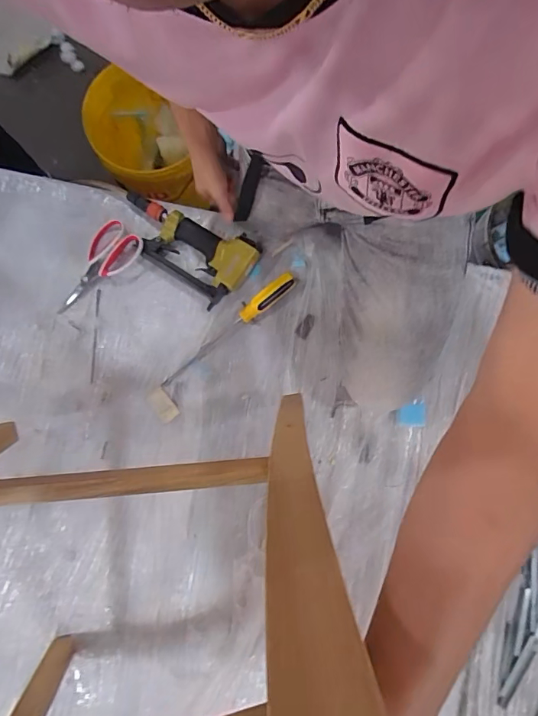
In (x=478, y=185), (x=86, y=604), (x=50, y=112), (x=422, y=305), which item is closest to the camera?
(x=478, y=185)

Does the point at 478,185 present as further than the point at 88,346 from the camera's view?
No

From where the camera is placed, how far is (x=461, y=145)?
0.211 m

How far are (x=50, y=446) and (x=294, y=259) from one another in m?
0.531

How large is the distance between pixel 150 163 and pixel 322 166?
127.0 cm

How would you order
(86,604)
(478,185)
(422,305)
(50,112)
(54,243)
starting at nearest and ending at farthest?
(478,185)
(422,305)
(86,604)
(54,243)
(50,112)

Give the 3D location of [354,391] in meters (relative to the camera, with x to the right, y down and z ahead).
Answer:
(0.131, 0.052, 0.702)

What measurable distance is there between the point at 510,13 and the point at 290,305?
25.91 inches

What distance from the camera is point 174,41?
0.806 feet

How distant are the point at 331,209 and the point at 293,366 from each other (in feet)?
0.886

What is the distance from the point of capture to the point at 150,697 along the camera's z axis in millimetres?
715

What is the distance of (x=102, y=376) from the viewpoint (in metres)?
0.794

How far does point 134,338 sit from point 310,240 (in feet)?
1.156

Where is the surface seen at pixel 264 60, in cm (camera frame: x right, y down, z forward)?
(-0.2, -15.5, 24.0)

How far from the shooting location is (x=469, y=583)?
25.7cm

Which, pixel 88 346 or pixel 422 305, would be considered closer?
pixel 422 305

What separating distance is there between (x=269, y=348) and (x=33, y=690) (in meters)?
0.603

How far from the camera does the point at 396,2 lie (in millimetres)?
178

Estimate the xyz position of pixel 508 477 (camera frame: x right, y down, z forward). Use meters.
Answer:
(0.145, 0.072, 0.278)

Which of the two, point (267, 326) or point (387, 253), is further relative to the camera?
point (267, 326)

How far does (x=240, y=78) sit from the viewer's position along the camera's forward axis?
26.4 cm

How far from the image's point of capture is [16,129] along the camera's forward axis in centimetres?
150.2

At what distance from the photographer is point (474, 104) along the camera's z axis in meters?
0.192
